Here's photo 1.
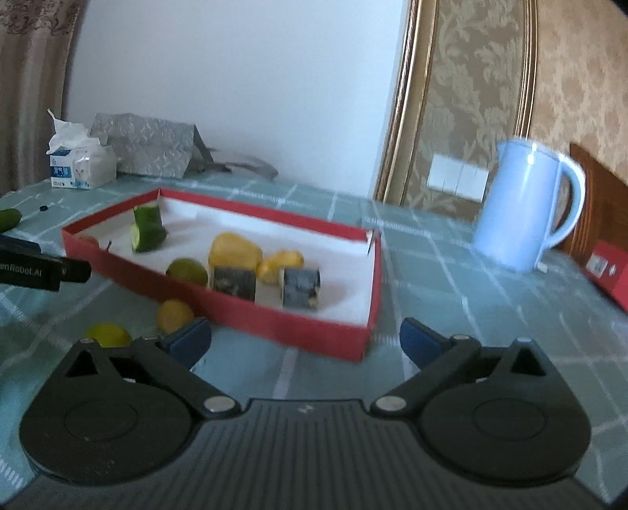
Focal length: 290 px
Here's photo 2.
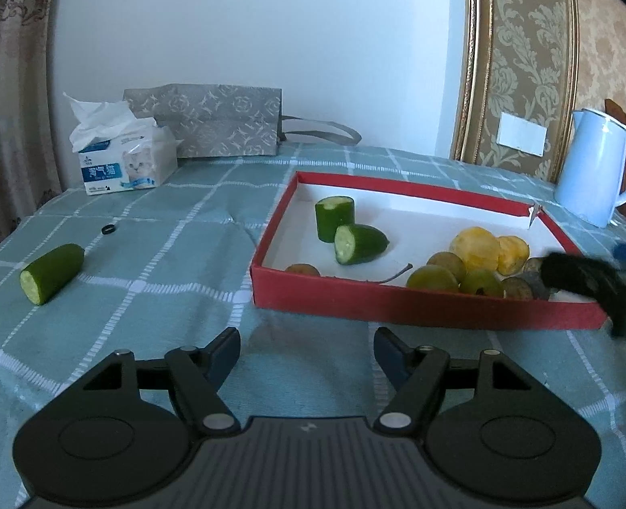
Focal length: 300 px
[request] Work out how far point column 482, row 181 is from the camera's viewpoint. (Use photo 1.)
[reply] Seen from the camera, point column 482, row 181 lies at a depth of 67.5 cm.
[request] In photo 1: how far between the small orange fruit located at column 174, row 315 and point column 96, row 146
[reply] A straight line from the small orange fruit located at column 174, row 315 to point column 96, row 146 would be 46.6 cm long.
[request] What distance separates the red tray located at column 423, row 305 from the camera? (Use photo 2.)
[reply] From the lens, the red tray located at column 423, row 305 is about 17.3 cm away.
